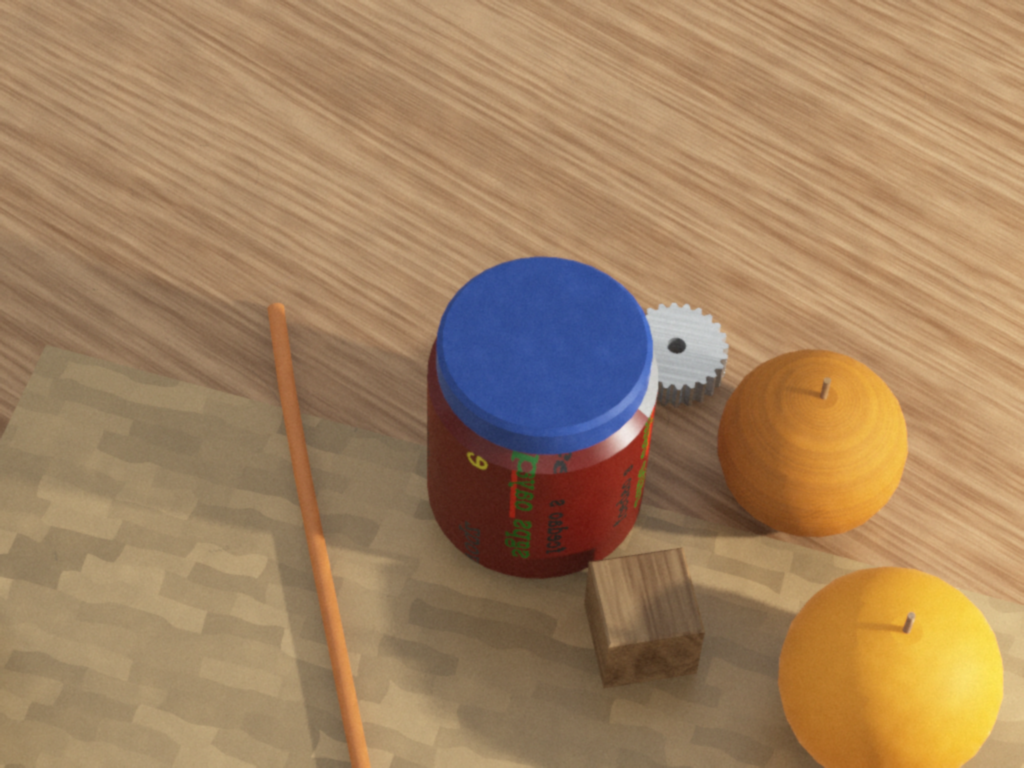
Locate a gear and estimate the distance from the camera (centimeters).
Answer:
(686, 354), 92.1 centimeters

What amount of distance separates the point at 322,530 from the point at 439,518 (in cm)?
4.2

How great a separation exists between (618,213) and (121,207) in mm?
192

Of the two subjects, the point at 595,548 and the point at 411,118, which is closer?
the point at 595,548

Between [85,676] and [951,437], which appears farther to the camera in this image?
[951,437]

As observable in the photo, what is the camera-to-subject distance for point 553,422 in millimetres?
803

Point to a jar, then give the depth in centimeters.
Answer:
(539, 416), 80.4 centimeters

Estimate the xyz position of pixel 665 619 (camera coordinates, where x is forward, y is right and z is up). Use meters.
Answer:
(0.838, 0.051, -0.079)

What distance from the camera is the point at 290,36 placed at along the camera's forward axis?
1.01m

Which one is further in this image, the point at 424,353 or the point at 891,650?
the point at 424,353

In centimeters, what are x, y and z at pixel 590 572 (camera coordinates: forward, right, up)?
(85.0, 2.7, -6.4)

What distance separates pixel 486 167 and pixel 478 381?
190 mm

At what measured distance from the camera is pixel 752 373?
875 mm

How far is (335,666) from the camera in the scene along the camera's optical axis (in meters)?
0.85

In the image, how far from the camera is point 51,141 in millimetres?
982

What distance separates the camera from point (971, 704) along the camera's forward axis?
79.8cm

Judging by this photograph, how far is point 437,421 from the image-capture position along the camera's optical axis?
2.723 ft

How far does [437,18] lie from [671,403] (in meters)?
0.20

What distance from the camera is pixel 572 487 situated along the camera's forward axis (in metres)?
0.82
